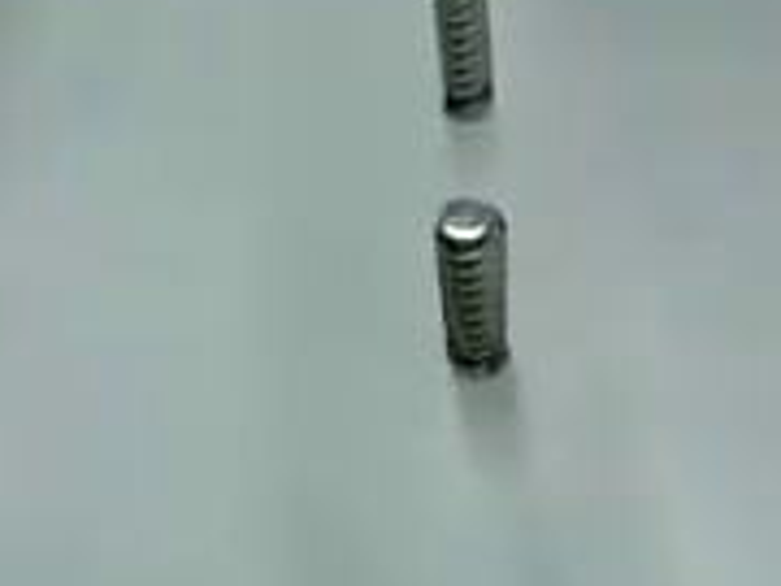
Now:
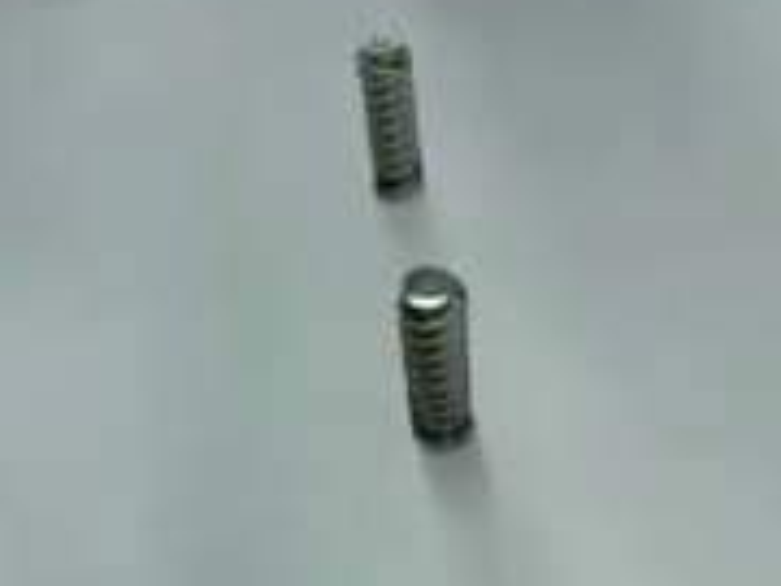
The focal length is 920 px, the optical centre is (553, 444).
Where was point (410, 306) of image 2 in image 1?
[446, 235]
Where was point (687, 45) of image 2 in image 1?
out of view
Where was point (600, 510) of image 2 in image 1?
[631, 458]
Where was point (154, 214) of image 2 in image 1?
[222, 115]
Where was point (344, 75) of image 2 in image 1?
out of view
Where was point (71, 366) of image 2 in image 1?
[124, 261]
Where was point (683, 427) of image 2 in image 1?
[727, 383]
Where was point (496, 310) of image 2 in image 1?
[553, 243]
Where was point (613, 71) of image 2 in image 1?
[704, 9]
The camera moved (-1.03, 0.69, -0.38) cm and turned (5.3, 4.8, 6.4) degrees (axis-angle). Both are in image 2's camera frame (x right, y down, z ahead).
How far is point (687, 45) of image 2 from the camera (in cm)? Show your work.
Same point in image 1: out of view, so can't triangulate
Estimated depth ≈ 33.4 cm
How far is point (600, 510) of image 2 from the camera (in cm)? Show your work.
Same point in image 1: (631, 458)
Lens distortion: small
With the camera's turn undone = (631, 458) rotated by (-5.3, -4.8, -6.4) degrees = (560, 539)
Disparity in x = 560 - 600 = -40 px
Pixels from centre = 560 - 553 = 7 px
Depth = (focal length × move right - pixels from centre × move ahead) / disparity = (920 × (-1.03) - 7 × (-0.38)) / (-40) = (-947.6 - (-2.66)) / (-40) = -944.94 / (-40) = 23.6 cm
